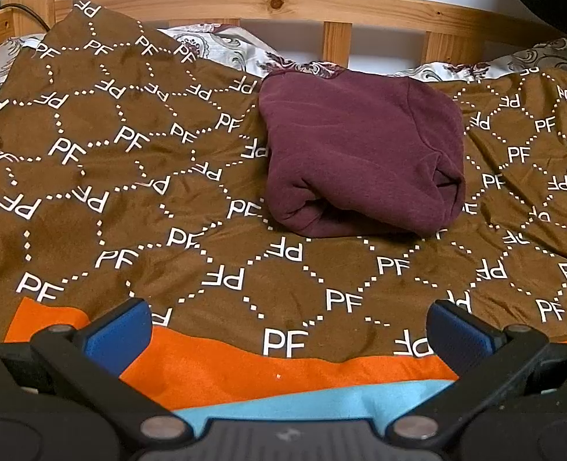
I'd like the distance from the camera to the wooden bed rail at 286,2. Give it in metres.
~0.604 metres
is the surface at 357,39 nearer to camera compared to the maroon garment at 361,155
no
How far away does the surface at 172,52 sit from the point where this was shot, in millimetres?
~527 millimetres
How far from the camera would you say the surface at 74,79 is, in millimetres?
~400 millimetres
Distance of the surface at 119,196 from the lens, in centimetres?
~35.9 centimetres
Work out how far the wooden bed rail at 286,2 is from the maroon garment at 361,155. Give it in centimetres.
~35.4 centimetres
